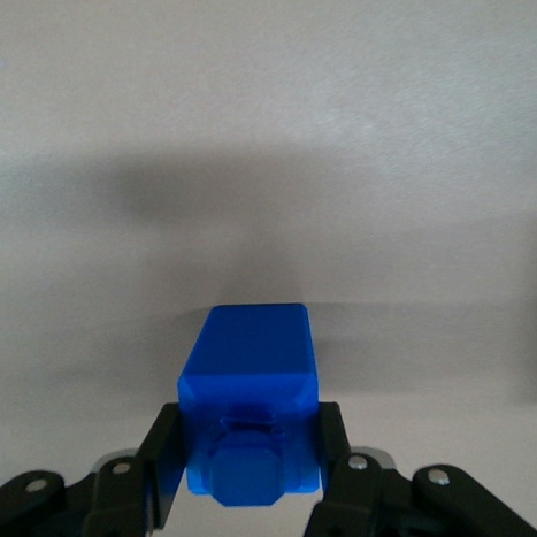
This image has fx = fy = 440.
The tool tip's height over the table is 6 cm.
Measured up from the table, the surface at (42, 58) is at 0 cm.
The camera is 20 cm above the table.
